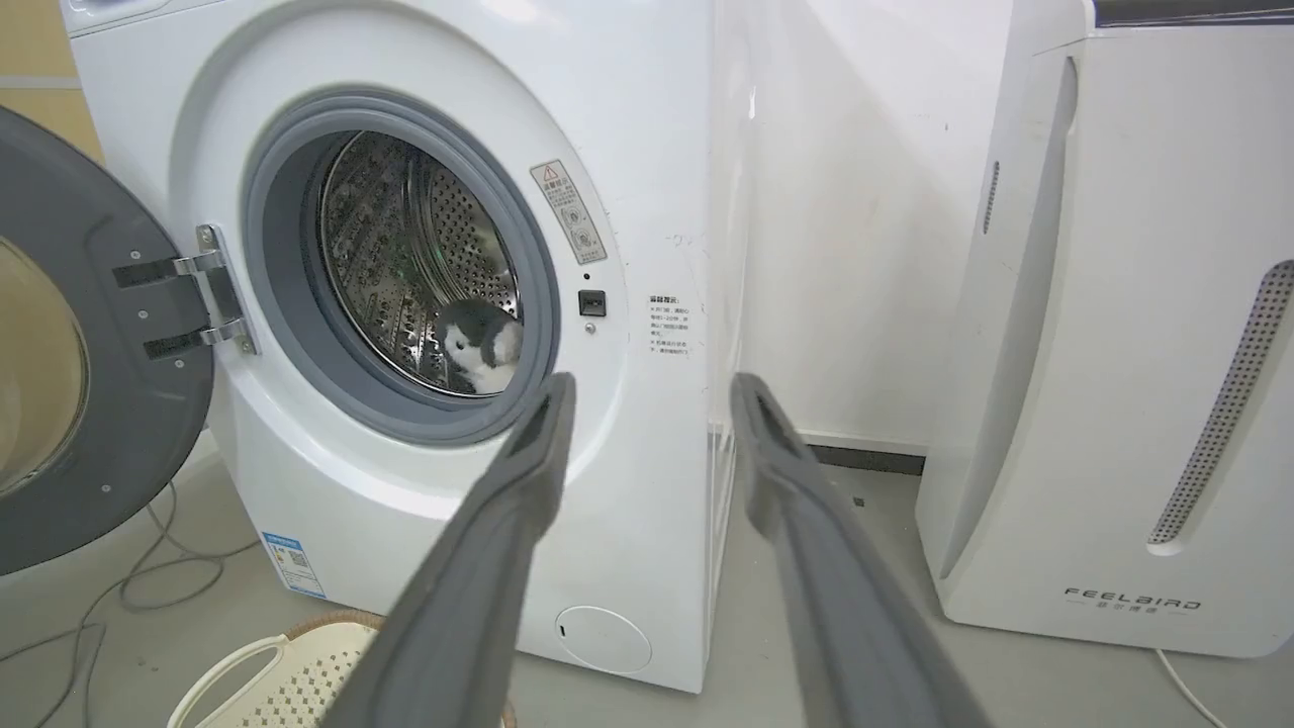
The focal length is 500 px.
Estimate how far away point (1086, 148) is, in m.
0.391
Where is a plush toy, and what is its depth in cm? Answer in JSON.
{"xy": [478, 330], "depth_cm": 64.7}
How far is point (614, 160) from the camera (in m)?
0.342
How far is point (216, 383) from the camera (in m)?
0.558
